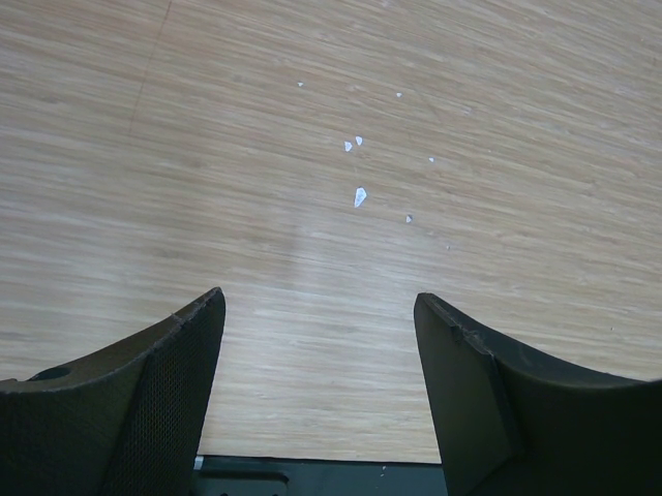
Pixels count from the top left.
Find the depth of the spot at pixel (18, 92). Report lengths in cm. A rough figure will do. 27cm
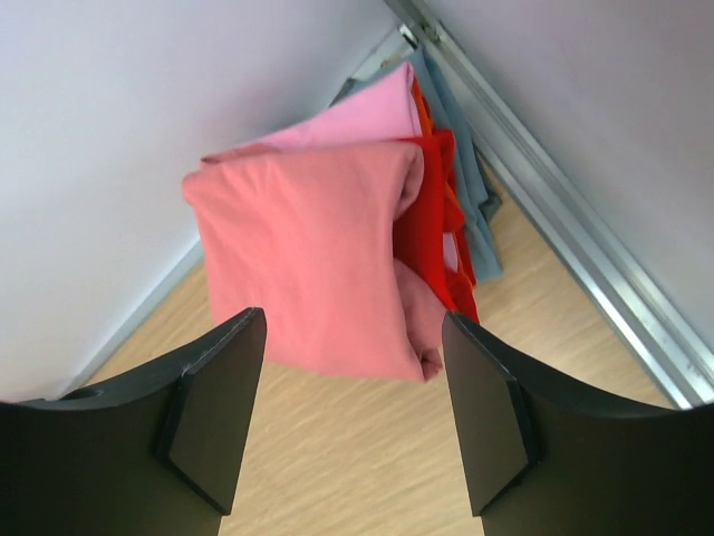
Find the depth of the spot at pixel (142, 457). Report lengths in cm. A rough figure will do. 7cm
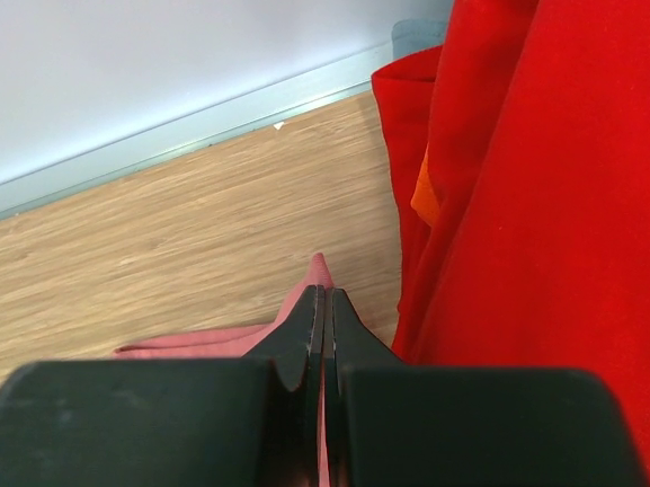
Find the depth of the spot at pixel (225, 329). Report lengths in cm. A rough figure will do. 25cm
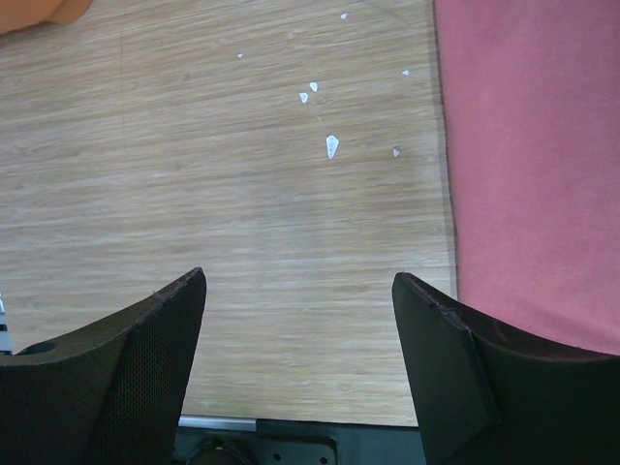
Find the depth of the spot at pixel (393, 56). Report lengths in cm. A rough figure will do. 26cm
